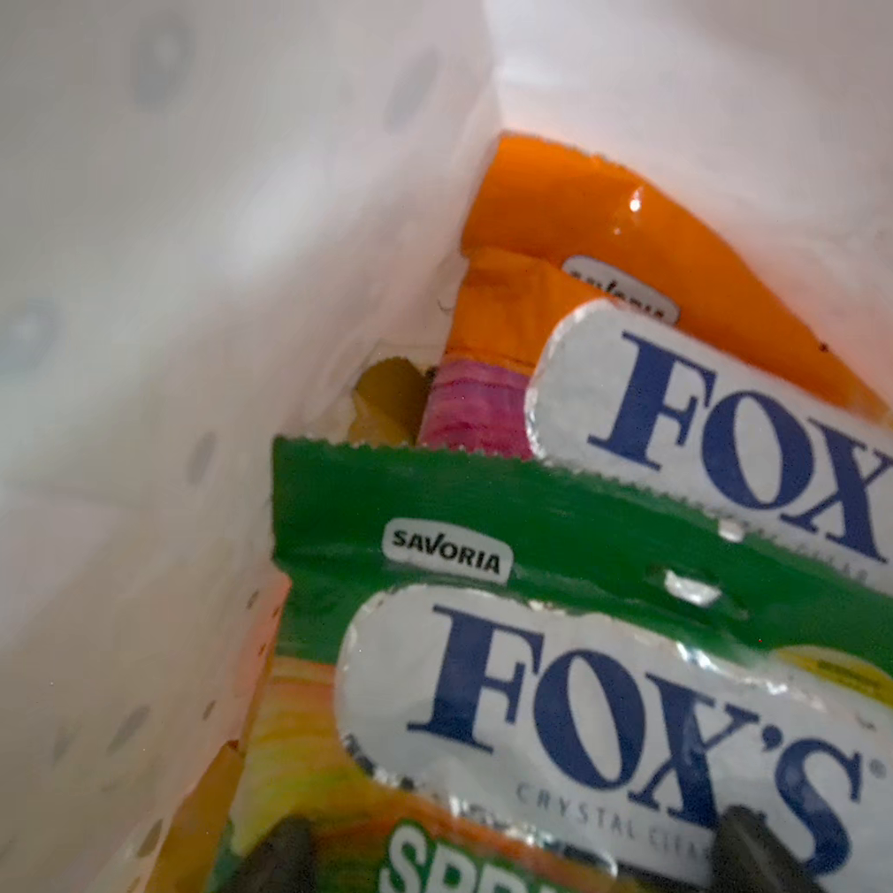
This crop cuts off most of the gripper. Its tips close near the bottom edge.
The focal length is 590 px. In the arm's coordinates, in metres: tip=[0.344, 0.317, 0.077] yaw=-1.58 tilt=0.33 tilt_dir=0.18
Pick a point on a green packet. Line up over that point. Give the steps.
Green packet: at (605, 735)
Going straight down, the gripper lands at: (504, 842)
Error right in the picture ≈ 0.016 m
Error up in the picture ≈ 0.017 m
Picture right, in the arm's axes = (cos(yaw), sin(yaw)) = (cos(-1.58), sin(-1.58)) = (-0.009, -1.000)
Picture up, in the arm's axes = (-sin(yaw), cos(yaw)) = (1.000, -0.009)
Move = error right × picture right + error up × picture up = 0.016 × (-0.009, -1.000) + 0.017 × (1.000, -0.009) = (0.017, -0.016) m
Target = tip + move = (0.344, 0.317) + (0.017, -0.016) = (0.361, 0.301) m
Distance to move = √(0.017² + (-0.016)²) = 0.023 m
Lined up before moving (within 0.02 m)? 0.023 ≥ 0.02, so no
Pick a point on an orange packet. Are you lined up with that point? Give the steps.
Orange packet: at (652, 302)
Going straight down, the gripper lands at: (504, 842)
Error right in the picture ≈ 0.025 m
Error up in the picture ≈ 0.081 m
Picture right, in the arm's axes = (cos(yaw), sin(yaw)) = (cos(-1.58), sin(-1.58)) = (-0.009, -1.000)
Picture up, in the arm's axes = (-sin(yaw), cos(yaw)) = (1.000, -0.009)
Move = error right × picture right + error up × picture up = 0.025 × (-0.009, -1.000) + 0.081 × (1.000, -0.009) = (0.081, -0.026) m
Target = tip + move = (0.344, 0.317) + (0.081, -0.026) = (0.425, 0.291) m
Distance to move = √(0.081² + (-0.026)²) = 0.085 m
Lined up (within 0.02 m)? 0.085 ≥ 0.02, so no
